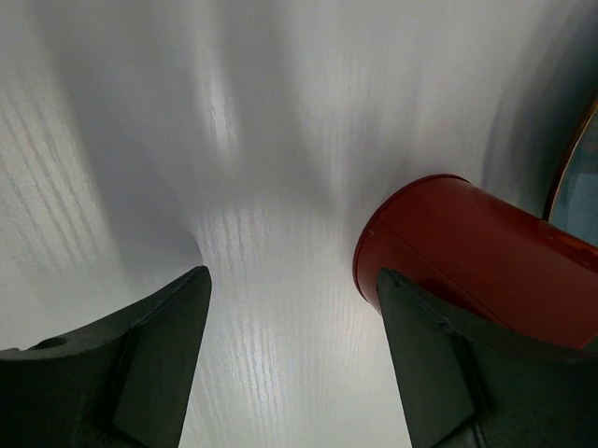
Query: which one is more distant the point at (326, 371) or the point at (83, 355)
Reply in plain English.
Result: The point at (326, 371) is deeper.
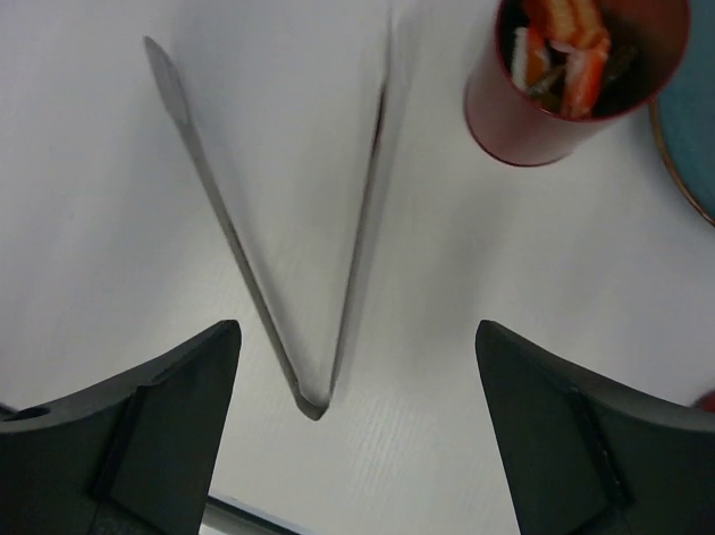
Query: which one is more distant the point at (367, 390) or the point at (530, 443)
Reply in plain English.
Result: The point at (367, 390) is deeper.
